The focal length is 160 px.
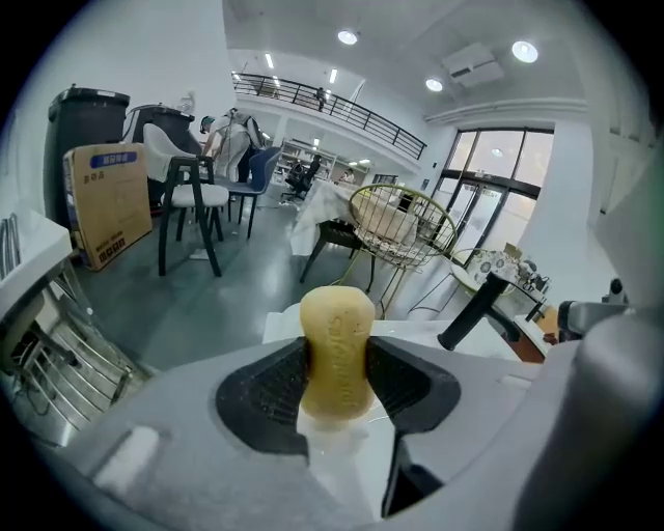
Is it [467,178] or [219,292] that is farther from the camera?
[467,178]

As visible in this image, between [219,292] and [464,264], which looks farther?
[464,264]

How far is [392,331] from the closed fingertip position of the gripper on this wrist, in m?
0.186

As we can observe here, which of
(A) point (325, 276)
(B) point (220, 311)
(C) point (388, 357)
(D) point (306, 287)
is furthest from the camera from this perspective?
(A) point (325, 276)

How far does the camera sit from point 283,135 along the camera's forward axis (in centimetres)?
381.0

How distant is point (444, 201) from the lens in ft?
13.752

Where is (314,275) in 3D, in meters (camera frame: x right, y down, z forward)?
(-0.149, 0.102, 1.180)

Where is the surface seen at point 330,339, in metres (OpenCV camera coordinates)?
(-0.002, 0.046, 0.087)

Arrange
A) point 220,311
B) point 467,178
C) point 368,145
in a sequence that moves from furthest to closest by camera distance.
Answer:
point 368,145 > point 467,178 > point 220,311

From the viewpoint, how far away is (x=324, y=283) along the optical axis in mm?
1135

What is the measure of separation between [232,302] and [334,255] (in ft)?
3.517

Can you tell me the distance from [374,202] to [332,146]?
543.8 cm

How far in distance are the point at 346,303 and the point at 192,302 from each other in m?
0.866

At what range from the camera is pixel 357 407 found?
0.081m

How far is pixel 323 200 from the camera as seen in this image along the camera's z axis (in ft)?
2.485

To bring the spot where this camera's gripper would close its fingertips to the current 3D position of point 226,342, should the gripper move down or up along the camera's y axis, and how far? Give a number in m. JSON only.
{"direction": "down", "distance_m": 0.279}

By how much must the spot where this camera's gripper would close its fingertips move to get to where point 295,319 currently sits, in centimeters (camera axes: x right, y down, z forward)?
(-4.8, 0.6, 4.3)

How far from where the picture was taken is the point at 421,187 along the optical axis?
4.701 meters

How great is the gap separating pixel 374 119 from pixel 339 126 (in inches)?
46.85

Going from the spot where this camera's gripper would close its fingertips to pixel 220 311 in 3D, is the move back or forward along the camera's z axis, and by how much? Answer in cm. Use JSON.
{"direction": "forward", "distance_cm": 51.4}

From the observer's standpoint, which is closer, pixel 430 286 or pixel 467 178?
pixel 430 286

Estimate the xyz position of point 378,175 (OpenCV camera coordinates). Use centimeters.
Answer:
(171.0, -338.8, 557.1)

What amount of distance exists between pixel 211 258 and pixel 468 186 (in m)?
5.740

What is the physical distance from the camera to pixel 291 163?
4376mm

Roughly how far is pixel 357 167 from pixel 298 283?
18.480ft

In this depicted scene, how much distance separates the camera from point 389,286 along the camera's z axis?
1435mm

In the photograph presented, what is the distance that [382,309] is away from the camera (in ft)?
3.633
